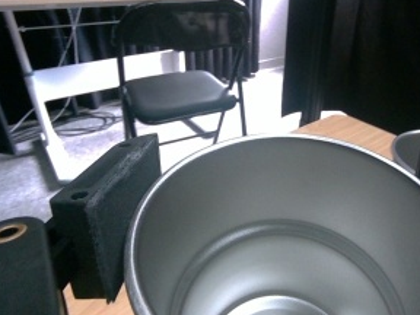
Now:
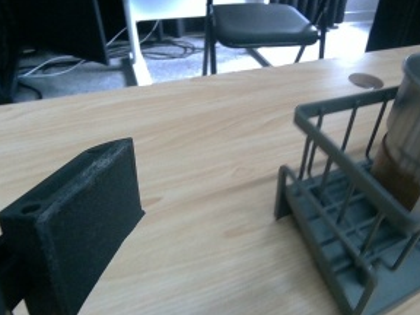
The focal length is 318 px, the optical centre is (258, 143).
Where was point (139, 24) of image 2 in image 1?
[48, 103]
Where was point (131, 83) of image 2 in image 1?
[47, 169]
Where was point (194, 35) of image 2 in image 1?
[113, 103]
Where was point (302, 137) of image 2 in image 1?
hidden
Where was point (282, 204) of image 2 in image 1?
out of view
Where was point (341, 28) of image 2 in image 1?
[259, 76]
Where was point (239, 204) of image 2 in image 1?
out of view
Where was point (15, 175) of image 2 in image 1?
out of view
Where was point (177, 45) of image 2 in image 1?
[95, 117]
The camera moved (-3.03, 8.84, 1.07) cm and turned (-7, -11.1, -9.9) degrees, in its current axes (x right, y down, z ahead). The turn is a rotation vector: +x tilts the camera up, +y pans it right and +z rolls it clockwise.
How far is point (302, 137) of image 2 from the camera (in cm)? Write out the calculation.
In image 1: hidden, so can't triangulate
Depth by eye ≈ 33.5 cm
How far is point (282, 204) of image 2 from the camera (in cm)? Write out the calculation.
In image 1: out of view, so can't triangulate
Depth by eye ≈ 23.7 cm
